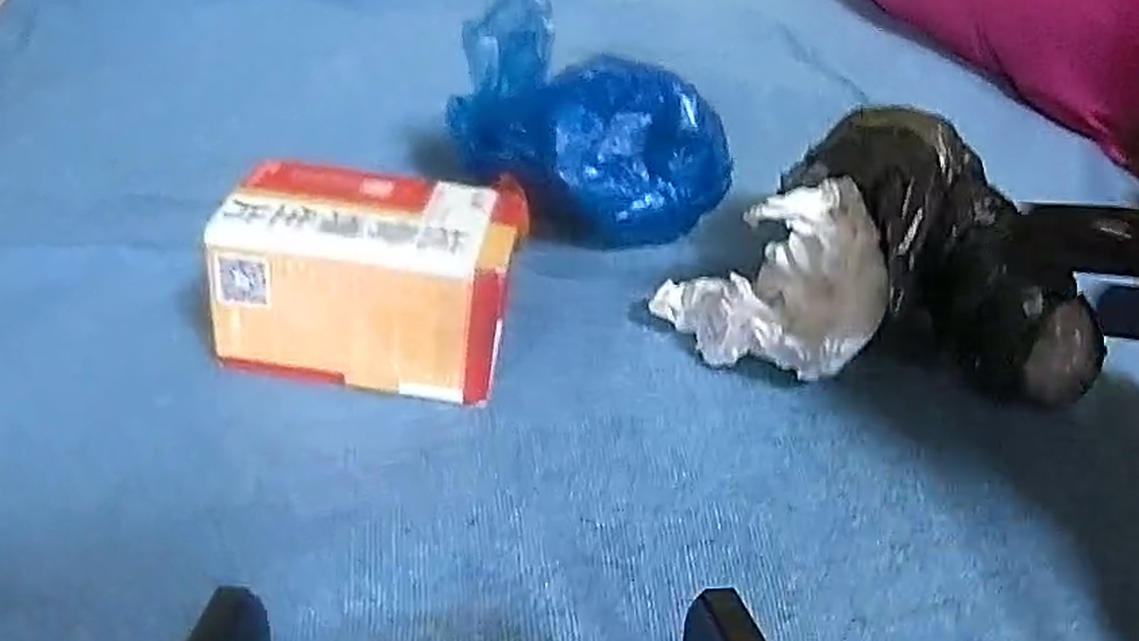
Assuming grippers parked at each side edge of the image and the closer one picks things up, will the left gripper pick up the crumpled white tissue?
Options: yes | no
no

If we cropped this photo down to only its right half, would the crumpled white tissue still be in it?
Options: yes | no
yes

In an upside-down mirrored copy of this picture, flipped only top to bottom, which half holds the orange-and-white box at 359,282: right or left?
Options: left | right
left

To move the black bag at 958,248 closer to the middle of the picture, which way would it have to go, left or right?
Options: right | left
left

